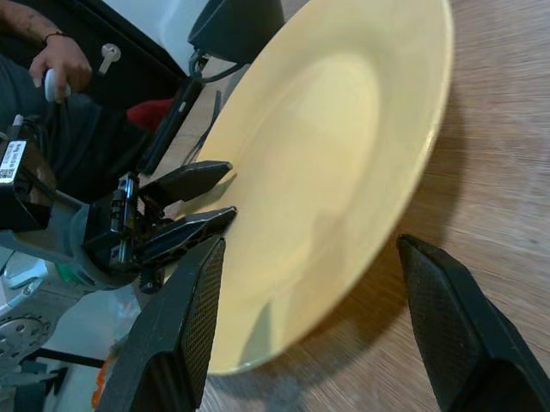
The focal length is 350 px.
Work out whether the surface at [196, 321] or the surface at [462, 233] is the more distant one.
Answer:
the surface at [462, 233]
Need depth of the surface at [38, 15] from the camera.
Answer:
0.780 m
What's nearer the camera in this picture, the surface at [485, 206] or the surface at [60, 89]?
Answer:
the surface at [485, 206]
How far do you reckon the surface at [60, 89] is from the surface at [196, 321]?
Answer:
0.804 m
Estimate how far from the lens the surface at [115, 196] is.
Answer:
0.224 m
how far away is the surface at [489, 93] from the camera in this shot
Answer:
0.129 m
